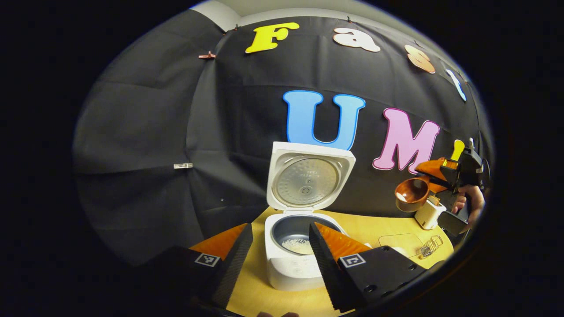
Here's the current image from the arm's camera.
distance camera to point (367, 92): 42.7 centimeters.
camera range to point (190, 79): 47.9 centimeters.
depth of point (228, 144): 70.3 centimeters.
distance camera to point (385, 119): 43.6 centimeters.
point (367, 92) to point (228, 144) dist: 72.3 centimeters.
point (213, 186) distance from viewpoint: 71.1 centimeters.
camera-to-point (228, 162) distance: 73.2 centimeters.
estimated depth of point (248, 63): 53.1 centimeters.
